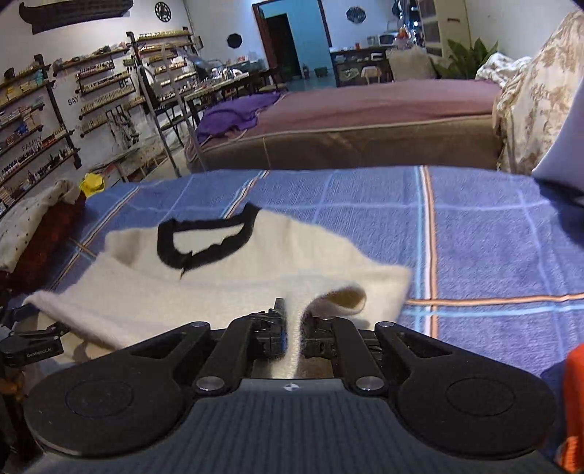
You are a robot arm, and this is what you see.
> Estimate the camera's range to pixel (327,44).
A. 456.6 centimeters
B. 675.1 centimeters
A. 456.6 centimeters
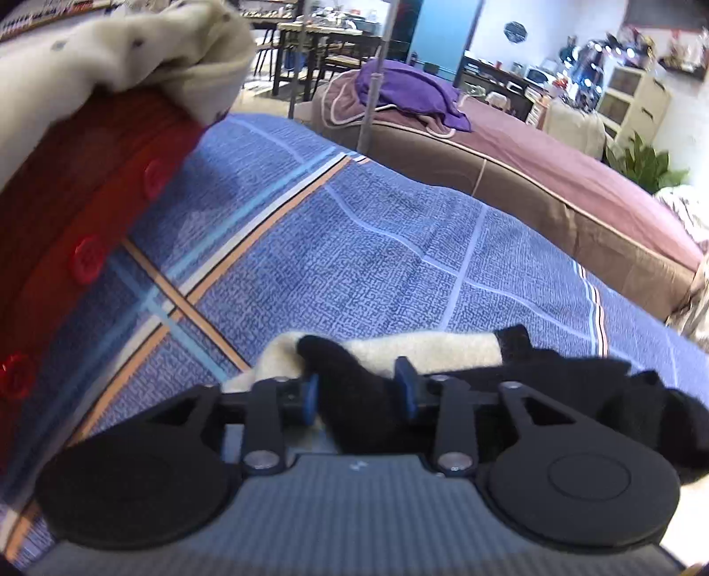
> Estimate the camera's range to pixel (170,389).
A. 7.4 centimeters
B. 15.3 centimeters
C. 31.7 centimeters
B. 15.3 centimeters
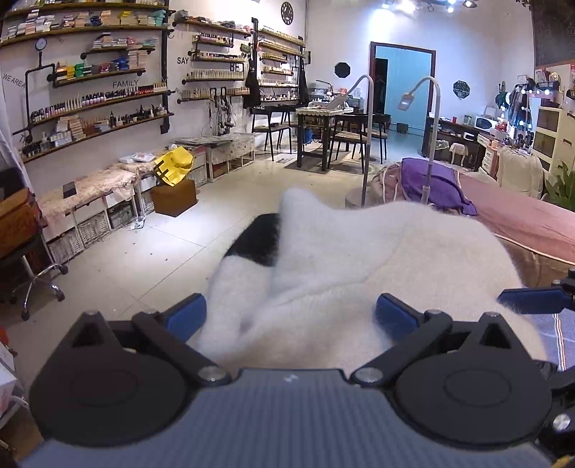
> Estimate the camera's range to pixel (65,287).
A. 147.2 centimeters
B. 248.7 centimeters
A. 147.2 centimeters
